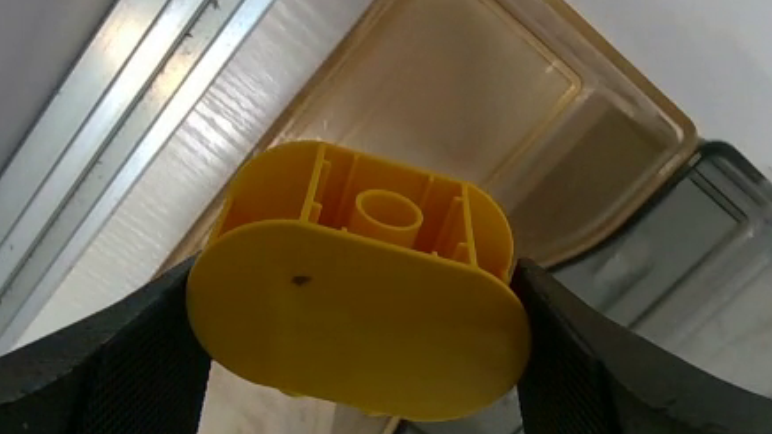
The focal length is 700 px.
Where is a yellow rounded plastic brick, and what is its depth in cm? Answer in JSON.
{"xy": [347, 282], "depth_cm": 12.1}
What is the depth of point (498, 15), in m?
0.215
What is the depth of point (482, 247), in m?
0.137
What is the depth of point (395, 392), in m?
0.130
